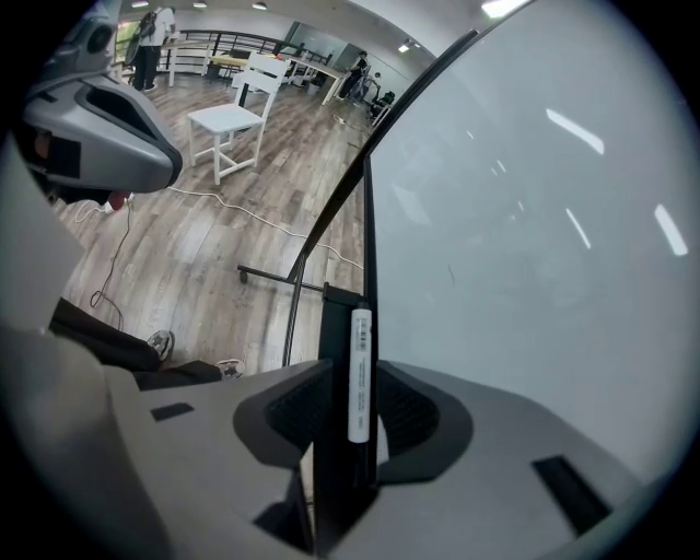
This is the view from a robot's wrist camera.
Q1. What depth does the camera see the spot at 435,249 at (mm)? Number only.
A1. 107

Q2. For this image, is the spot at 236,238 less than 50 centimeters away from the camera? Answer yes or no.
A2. No.

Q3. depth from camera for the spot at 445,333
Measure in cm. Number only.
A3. 8.5

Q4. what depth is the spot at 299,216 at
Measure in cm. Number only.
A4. 119.3

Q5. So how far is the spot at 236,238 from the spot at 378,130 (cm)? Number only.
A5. 98.0

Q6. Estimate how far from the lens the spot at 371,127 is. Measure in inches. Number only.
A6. 124.7

